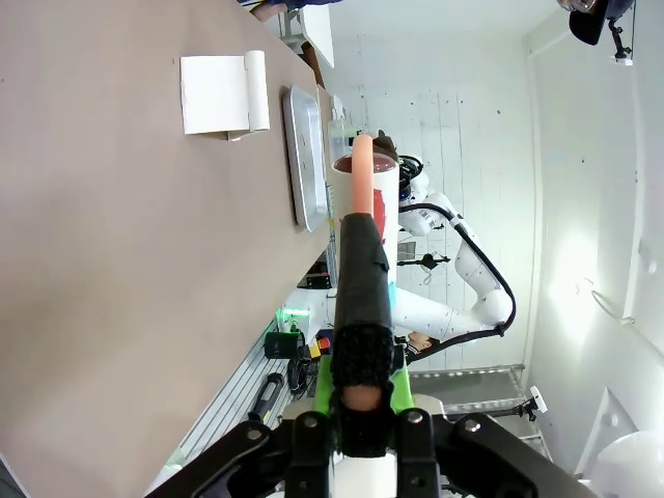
So how far away from us is the point at 76,308 in this picture (m)? Use a full sentence.
=> The depth of the point at 76,308 is 0.25 meters.
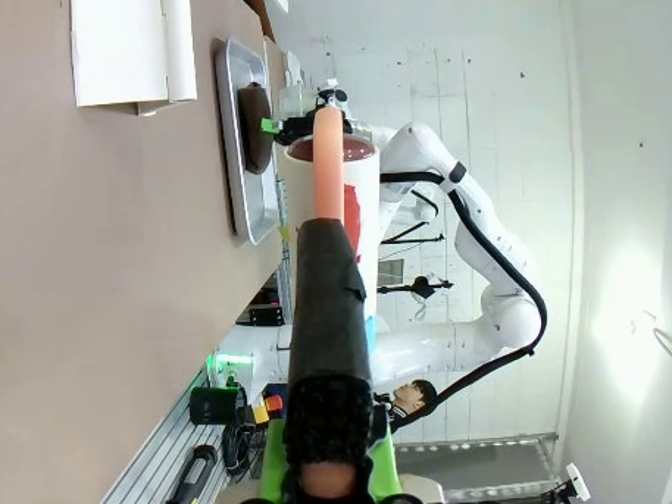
So how far away from us is the point at 572,225 in this picture (m)? Use a full sentence.
=> The depth of the point at 572,225 is 3.81 meters.
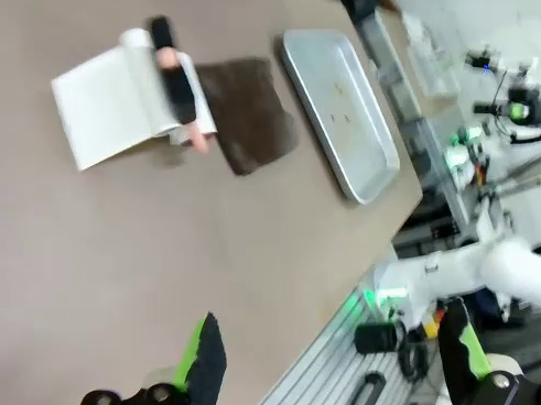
So how far away from us is the point at 437,89 in this picture (m)? Use a full sentence.
=> The depth of the point at 437,89 is 2.01 meters.
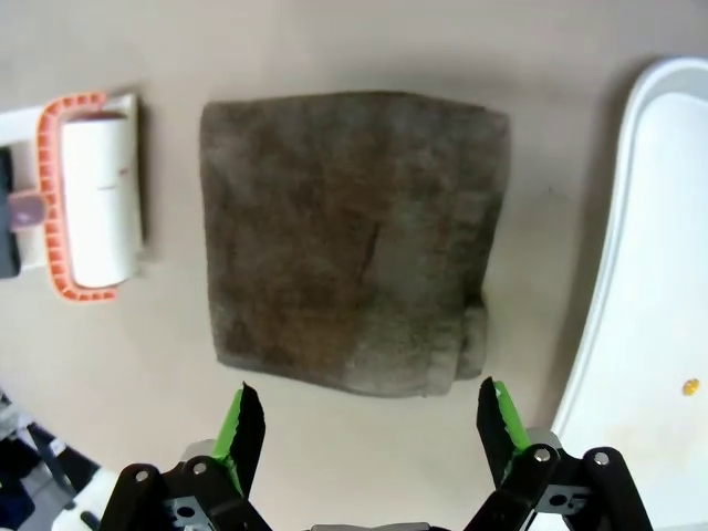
So how far away from us is the point at 243,79 in this picture (m)? Use a full sentence.
=> The depth of the point at 243,79 is 0.21 meters.
